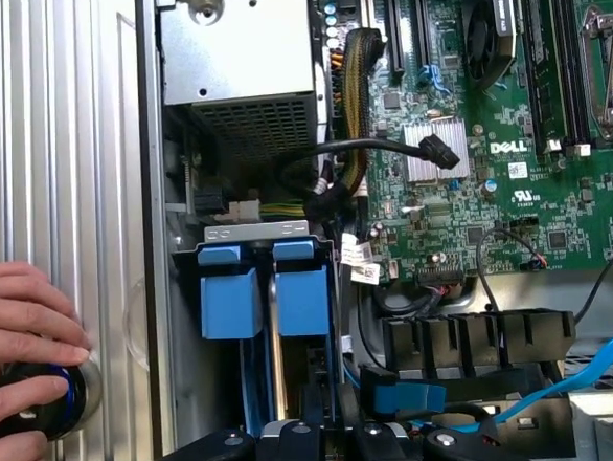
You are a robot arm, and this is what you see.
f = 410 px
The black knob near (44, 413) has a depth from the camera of 28.3 cm.
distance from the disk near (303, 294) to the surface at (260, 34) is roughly 11.1 cm
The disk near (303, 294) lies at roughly 17.3 cm from the camera.
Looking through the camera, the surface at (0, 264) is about 30.0 cm away.
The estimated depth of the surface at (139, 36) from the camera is 17.3 cm.
